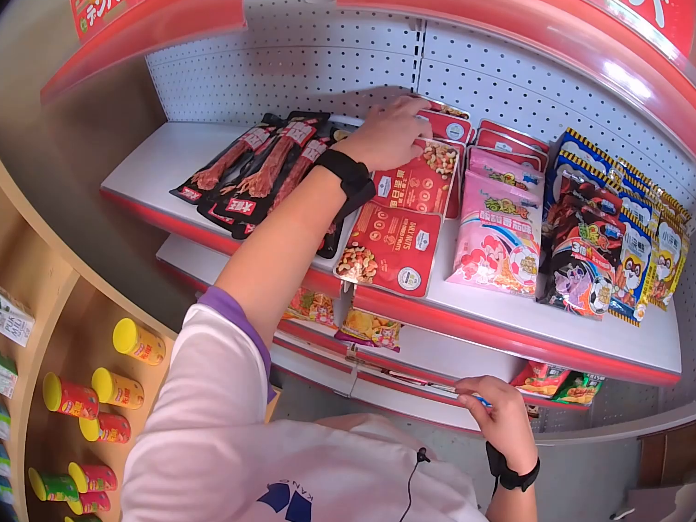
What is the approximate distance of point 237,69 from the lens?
1.473 ft

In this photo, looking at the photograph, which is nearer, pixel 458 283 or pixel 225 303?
pixel 225 303

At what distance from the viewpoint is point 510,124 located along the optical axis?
0.356m

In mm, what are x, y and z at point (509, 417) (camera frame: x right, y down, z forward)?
(186, 184, 253)

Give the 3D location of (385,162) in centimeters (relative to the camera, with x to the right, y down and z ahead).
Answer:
(4.0, -10.9, 29.7)

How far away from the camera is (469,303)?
320 mm

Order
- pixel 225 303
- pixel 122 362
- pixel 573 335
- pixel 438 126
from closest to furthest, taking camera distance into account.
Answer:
pixel 225 303 → pixel 573 335 → pixel 438 126 → pixel 122 362

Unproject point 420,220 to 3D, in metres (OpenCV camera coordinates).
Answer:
(0.099, -0.055, 0.376)

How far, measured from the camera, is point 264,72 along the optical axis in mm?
439

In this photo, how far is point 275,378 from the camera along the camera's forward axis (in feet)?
4.301

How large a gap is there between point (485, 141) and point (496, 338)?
30.7 cm

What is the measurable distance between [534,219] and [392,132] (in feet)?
0.763

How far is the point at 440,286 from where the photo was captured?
0.333 meters

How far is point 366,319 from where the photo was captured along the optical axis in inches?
22.78

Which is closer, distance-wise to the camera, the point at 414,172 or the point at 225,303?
the point at 225,303

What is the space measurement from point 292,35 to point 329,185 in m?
0.324

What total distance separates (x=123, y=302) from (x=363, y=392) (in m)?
1.010

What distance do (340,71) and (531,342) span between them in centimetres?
50.2

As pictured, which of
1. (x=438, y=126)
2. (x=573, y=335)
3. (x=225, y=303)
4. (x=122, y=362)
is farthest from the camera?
(x=122, y=362)

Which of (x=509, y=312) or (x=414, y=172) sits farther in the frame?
(x=414, y=172)

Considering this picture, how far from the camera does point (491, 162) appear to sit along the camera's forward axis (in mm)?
378

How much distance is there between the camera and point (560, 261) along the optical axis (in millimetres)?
300

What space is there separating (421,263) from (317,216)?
5.87 inches
